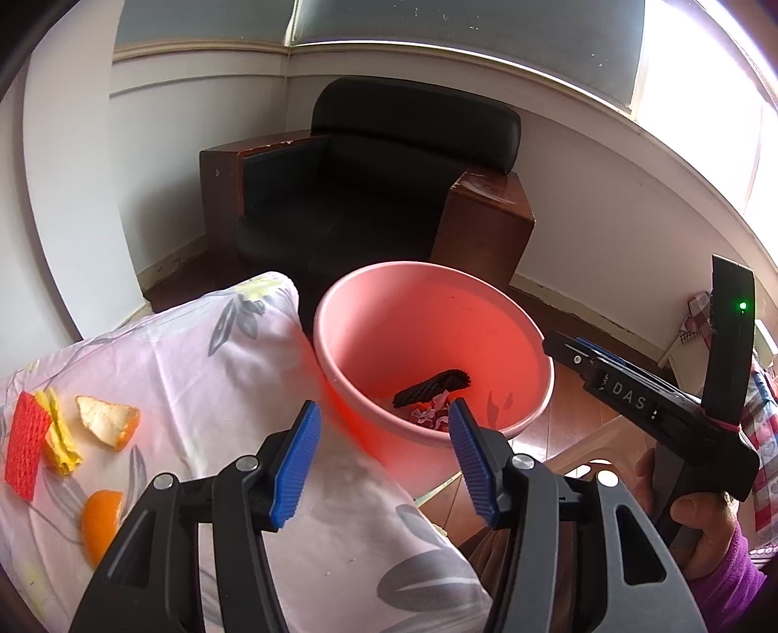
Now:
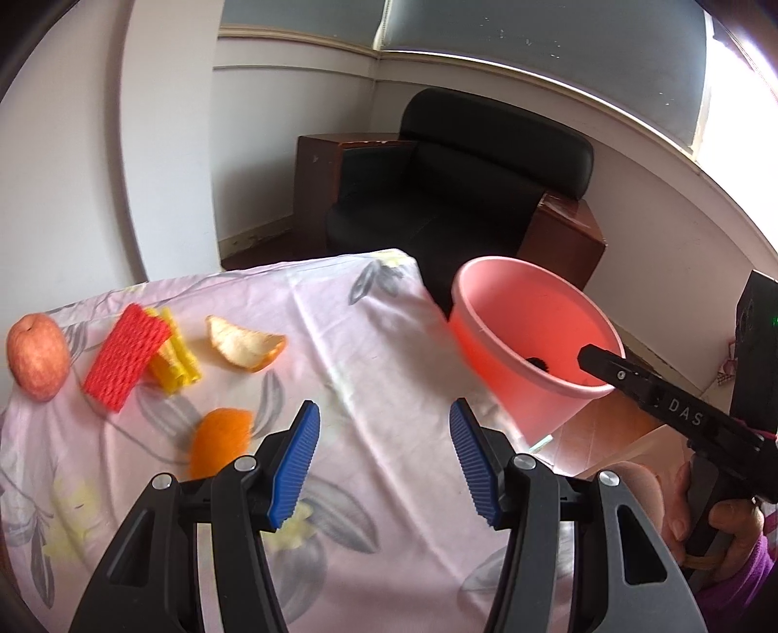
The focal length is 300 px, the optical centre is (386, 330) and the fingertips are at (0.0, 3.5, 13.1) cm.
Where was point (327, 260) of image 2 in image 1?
[187, 306]
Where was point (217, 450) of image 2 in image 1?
[94, 536]
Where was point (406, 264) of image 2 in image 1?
[272, 293]
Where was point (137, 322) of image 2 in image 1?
[25, 413]
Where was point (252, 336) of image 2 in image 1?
[116, 410]
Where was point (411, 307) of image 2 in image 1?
[270, 350]
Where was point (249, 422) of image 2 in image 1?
[118, 506]
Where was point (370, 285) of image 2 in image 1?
[230, 327]
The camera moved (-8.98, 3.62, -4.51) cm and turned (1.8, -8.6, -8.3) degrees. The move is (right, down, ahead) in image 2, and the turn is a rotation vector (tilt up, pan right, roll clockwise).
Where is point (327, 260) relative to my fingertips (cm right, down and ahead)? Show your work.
In image 1: (187, 306)
Lens distortion: too large to triangulate
Depth ~ 32.2 cm
Right of the camera ~ -6.5 cm
Down from the camera ~ -7.7 cm
Offset = (right, down, depth) - fingertips = (-6.5, -7.7, 32.2) - (0.0, 3.5, 13.1) = (-6.5, -11.2, 19.1) cm
Between the fingers? no
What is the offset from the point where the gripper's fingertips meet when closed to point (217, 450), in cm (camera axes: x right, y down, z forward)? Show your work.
In image 1: (94, 536)
Lens distortion: too large to triangulate
Depth ~ 15.6 cm
Right of the camera ~ -10.6 cm
Down from the camera ~ 7.5 cm
Offset = (right, down, depth) - fingertips = (-10.6, 7.5, 15.6) - (0.0, 3.5, 13.1) = (-10.6, 4.0, 2.5) cm
Between the fingers? no
